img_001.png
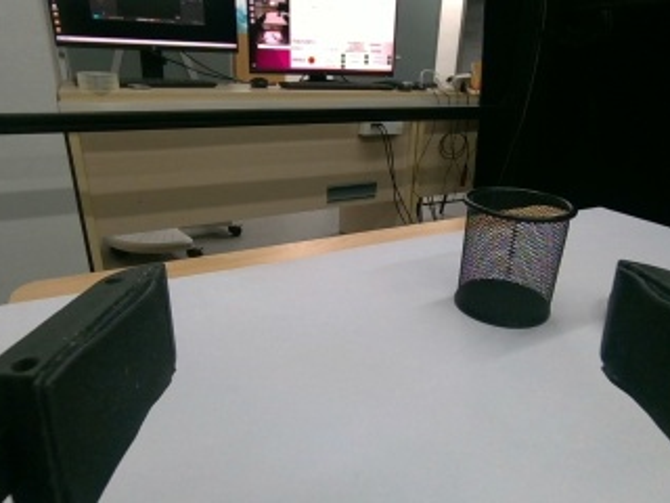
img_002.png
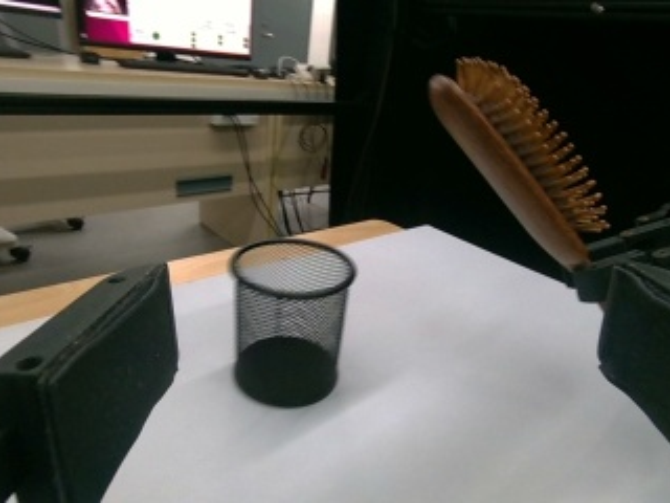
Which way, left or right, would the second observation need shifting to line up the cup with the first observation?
right

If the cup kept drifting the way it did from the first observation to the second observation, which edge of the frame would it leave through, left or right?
left

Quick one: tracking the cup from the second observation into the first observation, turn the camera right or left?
right

